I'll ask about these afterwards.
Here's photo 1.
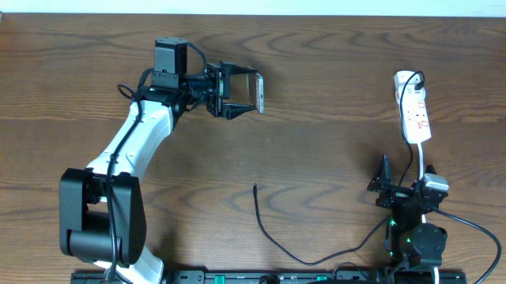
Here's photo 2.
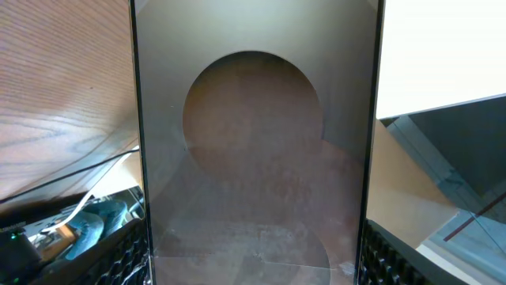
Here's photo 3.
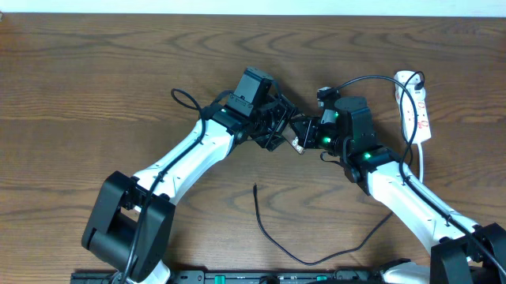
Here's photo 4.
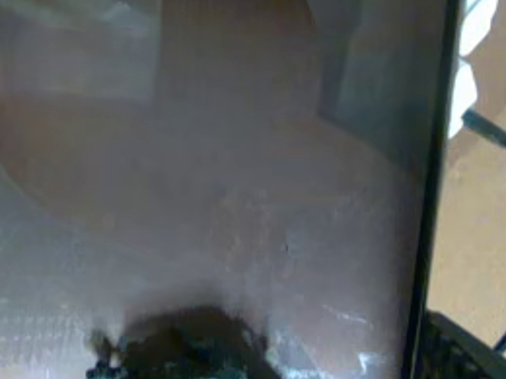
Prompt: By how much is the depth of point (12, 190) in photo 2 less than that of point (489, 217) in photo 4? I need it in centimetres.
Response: 42

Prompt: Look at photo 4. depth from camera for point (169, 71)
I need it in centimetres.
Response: 8

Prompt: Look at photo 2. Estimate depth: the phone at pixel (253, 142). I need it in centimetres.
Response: 9

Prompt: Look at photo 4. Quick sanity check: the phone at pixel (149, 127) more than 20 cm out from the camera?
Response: No

